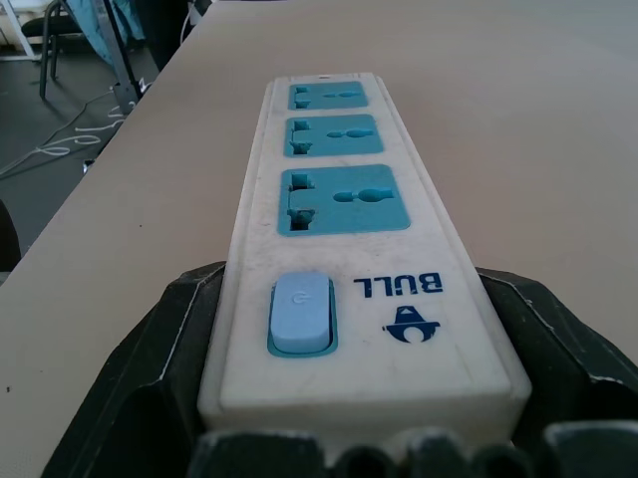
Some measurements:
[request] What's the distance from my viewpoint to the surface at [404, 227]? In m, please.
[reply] About 0.096 m
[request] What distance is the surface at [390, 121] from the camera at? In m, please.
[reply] About 0.148 m
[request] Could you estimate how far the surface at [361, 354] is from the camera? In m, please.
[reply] About 0.069 m
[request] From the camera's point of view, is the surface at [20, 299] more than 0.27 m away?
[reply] No
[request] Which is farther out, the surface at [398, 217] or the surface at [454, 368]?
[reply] The surface at [398, 217]
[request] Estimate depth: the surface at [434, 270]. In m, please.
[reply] About 0.083 m
